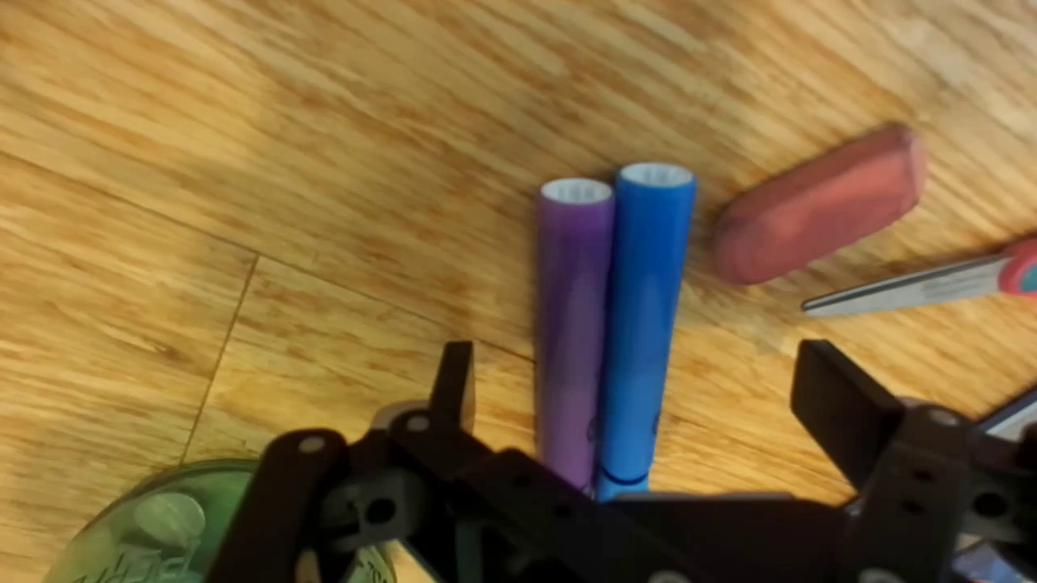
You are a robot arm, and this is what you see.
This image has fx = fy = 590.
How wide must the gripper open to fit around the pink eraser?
2.2 cm
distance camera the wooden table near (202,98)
12.7 cm
